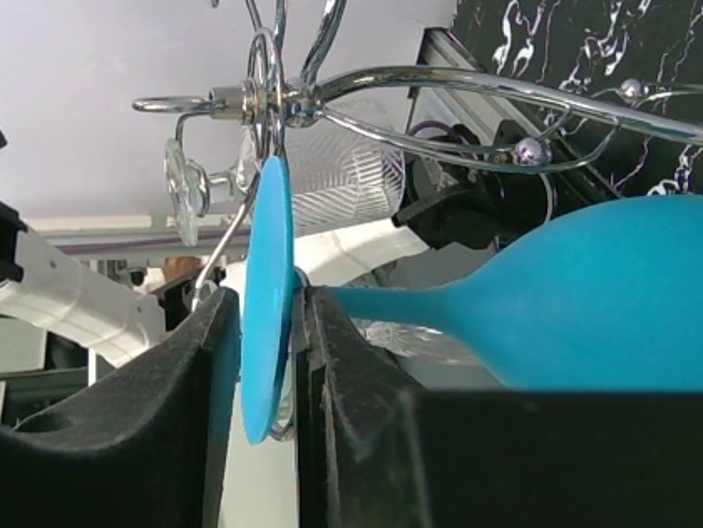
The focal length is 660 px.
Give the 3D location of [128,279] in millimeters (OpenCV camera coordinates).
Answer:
(-300, 20, 865)

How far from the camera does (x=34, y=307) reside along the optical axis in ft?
1.671

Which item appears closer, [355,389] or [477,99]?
[355,389]

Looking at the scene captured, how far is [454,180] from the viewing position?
53.1cm

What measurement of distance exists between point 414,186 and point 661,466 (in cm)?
52.5

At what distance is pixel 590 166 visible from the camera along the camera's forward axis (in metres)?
0.554

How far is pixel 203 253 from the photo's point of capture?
2.835ft

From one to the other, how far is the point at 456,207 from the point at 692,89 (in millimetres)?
198

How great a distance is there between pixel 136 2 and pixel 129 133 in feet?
0.537

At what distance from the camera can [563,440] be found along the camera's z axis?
35 millimetres

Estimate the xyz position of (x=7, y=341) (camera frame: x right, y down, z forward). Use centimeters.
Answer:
(-169.8, 38.2, 314.8)

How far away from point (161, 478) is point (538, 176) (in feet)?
1.802

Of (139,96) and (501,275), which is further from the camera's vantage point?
(139,96)

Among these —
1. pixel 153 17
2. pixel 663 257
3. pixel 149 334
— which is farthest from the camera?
pixel 153 17

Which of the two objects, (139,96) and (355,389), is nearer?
(355,389)

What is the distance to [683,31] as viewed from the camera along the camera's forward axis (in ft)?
1.494

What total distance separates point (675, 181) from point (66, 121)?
0.637 m

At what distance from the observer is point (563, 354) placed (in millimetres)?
176

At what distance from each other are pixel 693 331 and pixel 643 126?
0.145 meters

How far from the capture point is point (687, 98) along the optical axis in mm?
457

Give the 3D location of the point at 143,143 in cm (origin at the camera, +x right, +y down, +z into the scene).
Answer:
(-26.0, -15.0, 79.6)

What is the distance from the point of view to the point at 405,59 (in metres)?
0.823

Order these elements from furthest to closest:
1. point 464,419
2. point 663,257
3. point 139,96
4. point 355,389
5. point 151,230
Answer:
1. point 151,230
2. point 139,96
3. point 663,257
4. point 355,389
5. point 464,419
